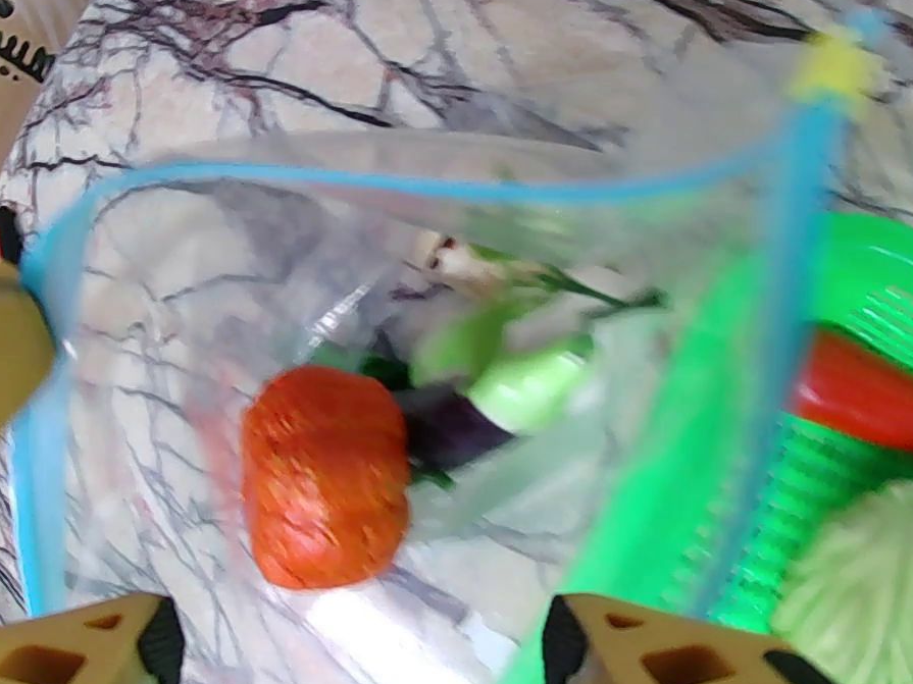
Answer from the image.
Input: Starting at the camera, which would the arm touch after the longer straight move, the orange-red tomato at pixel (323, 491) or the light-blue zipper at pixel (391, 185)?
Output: the light-blue zipper
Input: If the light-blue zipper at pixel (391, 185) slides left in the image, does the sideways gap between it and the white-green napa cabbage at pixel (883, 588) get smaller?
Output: no
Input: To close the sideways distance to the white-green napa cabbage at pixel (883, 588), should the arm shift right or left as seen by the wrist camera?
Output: right
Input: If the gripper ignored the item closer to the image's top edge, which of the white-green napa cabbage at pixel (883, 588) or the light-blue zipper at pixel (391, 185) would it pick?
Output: the white-green napa cabbage
